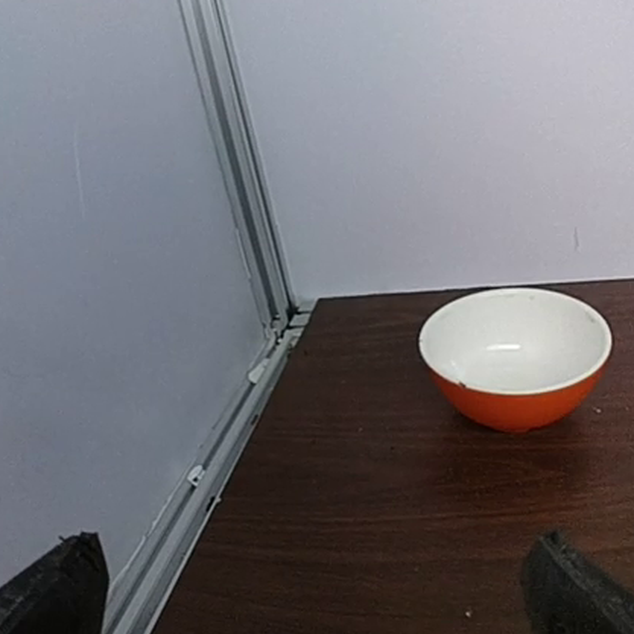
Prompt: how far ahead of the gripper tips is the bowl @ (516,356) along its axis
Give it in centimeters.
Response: 22.0

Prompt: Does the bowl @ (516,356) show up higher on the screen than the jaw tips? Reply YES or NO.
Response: YES

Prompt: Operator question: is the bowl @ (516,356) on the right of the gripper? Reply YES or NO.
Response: YES

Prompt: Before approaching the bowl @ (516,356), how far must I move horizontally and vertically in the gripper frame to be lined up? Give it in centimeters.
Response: right: 13.4 and down: 7.7

